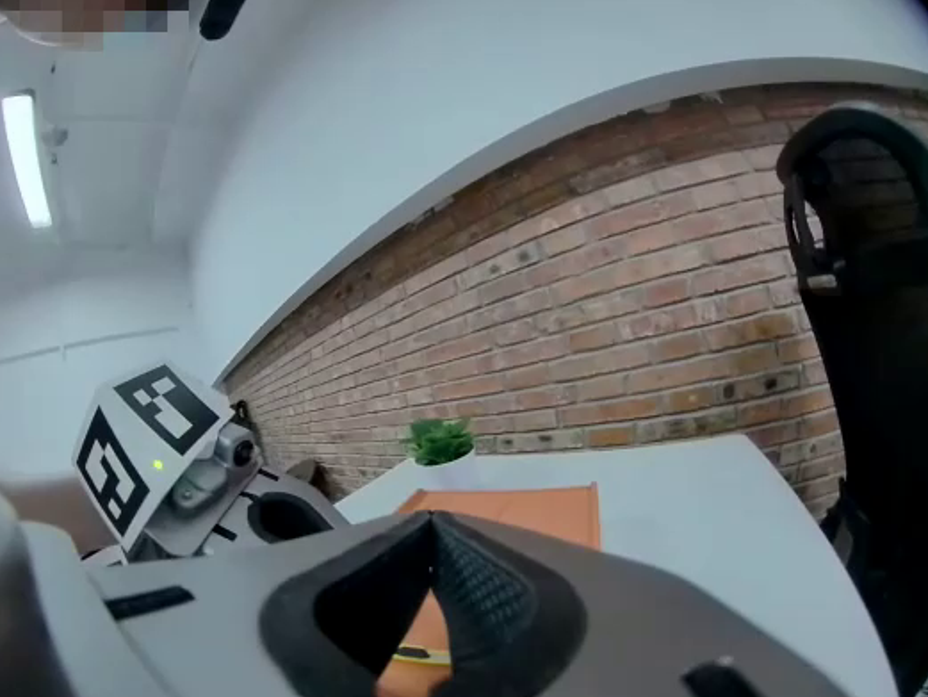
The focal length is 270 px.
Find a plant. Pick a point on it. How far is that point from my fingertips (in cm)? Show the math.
Where the fingertips would meet: pixel (413, 507), depth: about 10.7 cm
Plant: pixel (437, 442), depth: about 42.8 cm
Forward = object depth - fingertip depth = 42.8 - 10.7 = 32.1 cm
Right of the fingertips: about 1.9 cm
Down from the fingertips: about 4.7 cm
Distance = sqrt(forward^2 + right^2 + down^2) = sqrt(32.1^2 + 1.9^2 + 4.7^2) = 32.5 cm
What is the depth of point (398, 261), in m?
0.86
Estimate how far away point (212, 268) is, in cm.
175.8
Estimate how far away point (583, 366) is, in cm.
59.5
